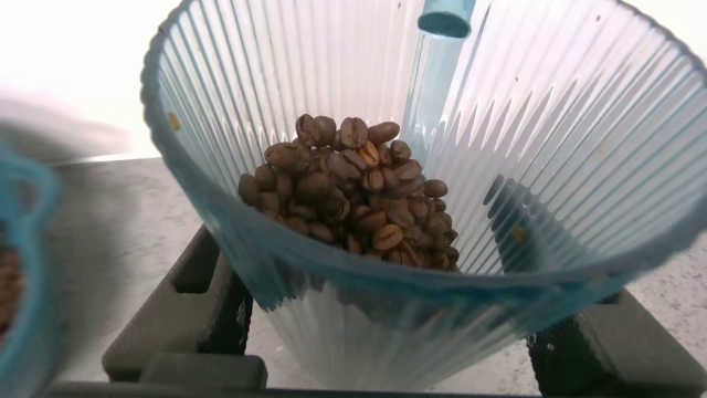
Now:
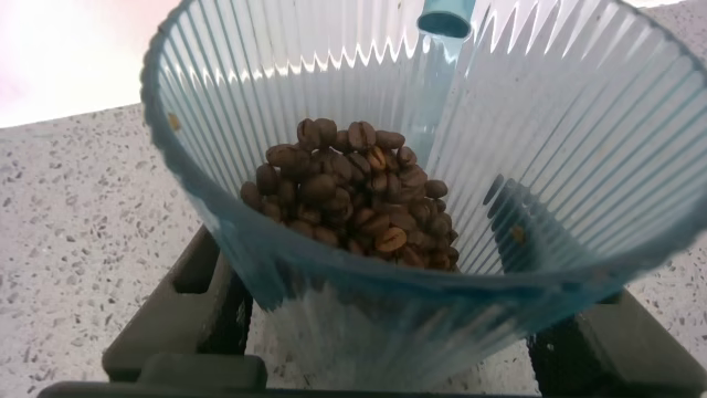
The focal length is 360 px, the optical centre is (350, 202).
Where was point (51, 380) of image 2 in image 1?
hidden
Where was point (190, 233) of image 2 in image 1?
hidden
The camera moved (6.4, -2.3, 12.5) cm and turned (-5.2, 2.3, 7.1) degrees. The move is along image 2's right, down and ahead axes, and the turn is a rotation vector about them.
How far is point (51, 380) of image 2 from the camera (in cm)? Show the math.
Match in image 1: hidden, so can't triangulate
Depth by eye ~ 13.1 cm
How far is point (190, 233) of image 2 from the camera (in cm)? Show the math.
Match in image 1: hidden, so can't triangulate
Depth by eye ~ 16.5 cm
